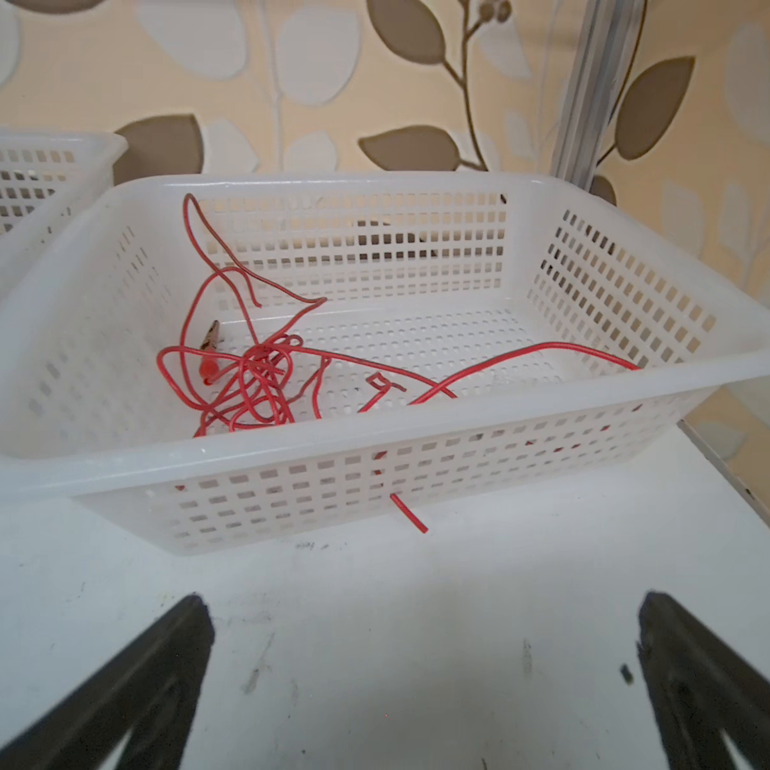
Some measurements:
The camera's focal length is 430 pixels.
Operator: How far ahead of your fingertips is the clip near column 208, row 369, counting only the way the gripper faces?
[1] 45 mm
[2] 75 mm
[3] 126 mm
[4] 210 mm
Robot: [4]
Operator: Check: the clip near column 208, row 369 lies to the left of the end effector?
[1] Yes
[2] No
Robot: [1]
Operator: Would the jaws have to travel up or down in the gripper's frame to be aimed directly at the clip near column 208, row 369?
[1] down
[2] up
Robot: [1]
